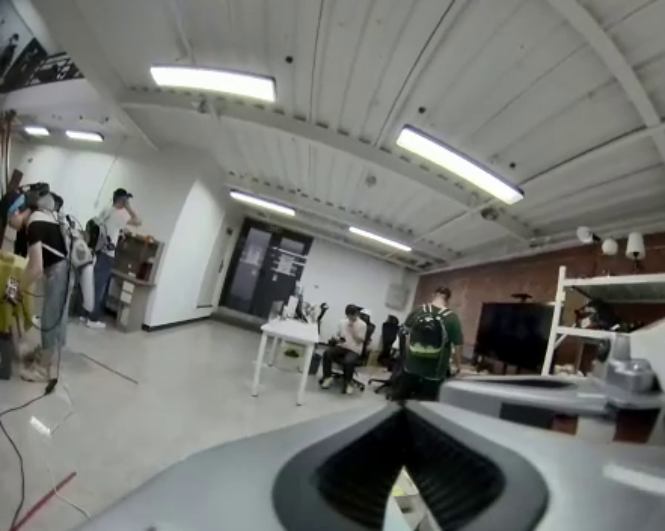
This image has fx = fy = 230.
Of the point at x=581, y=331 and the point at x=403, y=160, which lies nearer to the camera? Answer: point at x=581, y=331
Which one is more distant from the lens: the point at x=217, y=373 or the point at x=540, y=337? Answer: point at x=217, y=373
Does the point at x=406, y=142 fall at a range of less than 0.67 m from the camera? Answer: no
